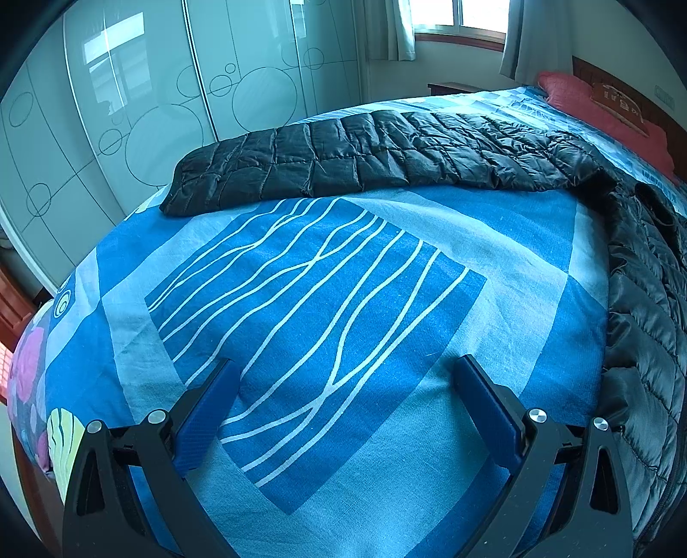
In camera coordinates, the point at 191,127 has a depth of 1131 millimetres.
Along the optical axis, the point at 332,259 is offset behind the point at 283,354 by 33 millimetres.
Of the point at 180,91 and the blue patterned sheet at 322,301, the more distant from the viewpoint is the point at 180,91.
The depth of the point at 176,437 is 57 millimetres.
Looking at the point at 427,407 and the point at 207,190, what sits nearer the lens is the point at 427,407.
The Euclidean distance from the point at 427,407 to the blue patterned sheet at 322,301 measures 67 millimetres.
